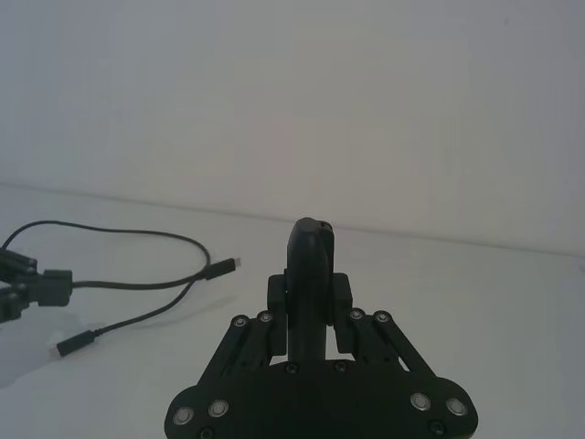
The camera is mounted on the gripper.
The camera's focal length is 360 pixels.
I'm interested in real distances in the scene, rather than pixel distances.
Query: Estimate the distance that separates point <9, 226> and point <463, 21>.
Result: Roughly 681 mm
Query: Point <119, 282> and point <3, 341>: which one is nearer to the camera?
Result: Point <3, 341>
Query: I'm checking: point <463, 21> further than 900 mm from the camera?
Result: No
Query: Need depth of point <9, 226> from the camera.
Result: Roughly 535 mm
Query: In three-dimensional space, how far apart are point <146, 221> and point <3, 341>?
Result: Roughly 263 mm
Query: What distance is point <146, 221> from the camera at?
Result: Roughly 565 mm
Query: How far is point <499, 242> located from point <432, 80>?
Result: Roughly 256 mm
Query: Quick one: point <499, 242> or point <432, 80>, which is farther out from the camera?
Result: Point <499, 242>
